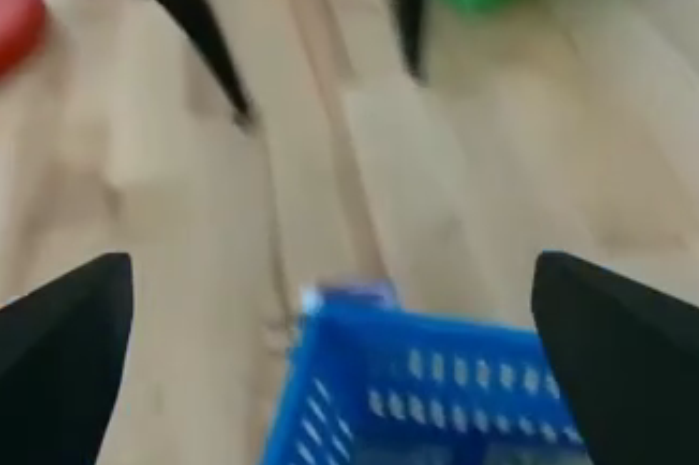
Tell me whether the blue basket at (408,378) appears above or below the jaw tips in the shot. below
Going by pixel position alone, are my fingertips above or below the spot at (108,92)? below
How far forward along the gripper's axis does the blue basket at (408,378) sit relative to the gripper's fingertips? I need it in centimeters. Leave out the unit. 9
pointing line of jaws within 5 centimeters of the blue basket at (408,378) no
